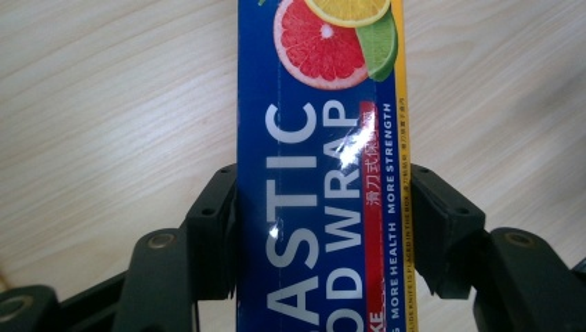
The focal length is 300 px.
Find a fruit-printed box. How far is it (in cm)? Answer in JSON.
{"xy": [326, 277], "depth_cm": 8.4}
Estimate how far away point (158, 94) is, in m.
0.199
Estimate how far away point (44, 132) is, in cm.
18.6
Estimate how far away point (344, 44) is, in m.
0.091
